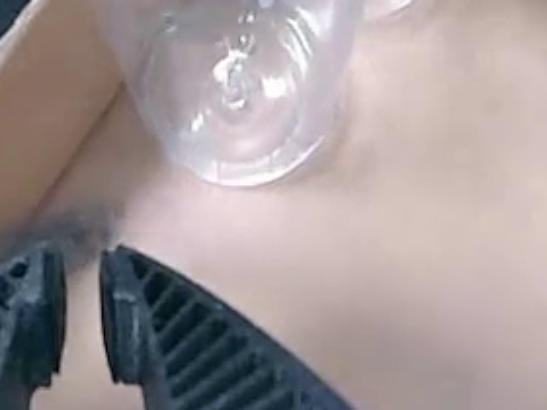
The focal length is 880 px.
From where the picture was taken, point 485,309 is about 18 centimetres away.
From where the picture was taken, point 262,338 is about 11 centimetres away.
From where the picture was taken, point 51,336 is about 12 centimetres away.
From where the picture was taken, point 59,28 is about 15 centimetres away.
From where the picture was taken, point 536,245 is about 18 centimetres away.
